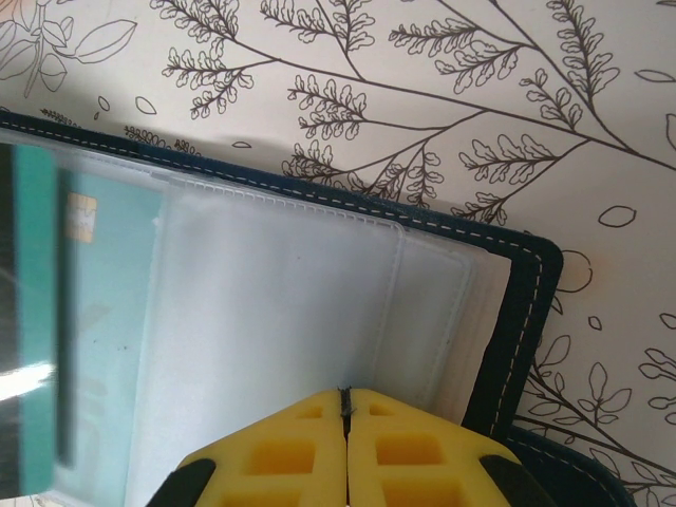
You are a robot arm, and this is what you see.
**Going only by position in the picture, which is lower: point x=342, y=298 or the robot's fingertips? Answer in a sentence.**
In the picture, the robot's fingertips appear lower than point x=342, y=298.

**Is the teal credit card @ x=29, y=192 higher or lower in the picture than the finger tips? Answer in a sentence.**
The teal credit card @ x=29, y=192 is higher in the picture.

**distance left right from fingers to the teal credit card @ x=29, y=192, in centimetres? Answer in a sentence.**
My estimate is 7.2 cm left.

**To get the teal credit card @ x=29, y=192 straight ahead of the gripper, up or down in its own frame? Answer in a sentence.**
You'd move up.

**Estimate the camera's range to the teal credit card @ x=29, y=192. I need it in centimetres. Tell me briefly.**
About 9.3 cm from the camera.

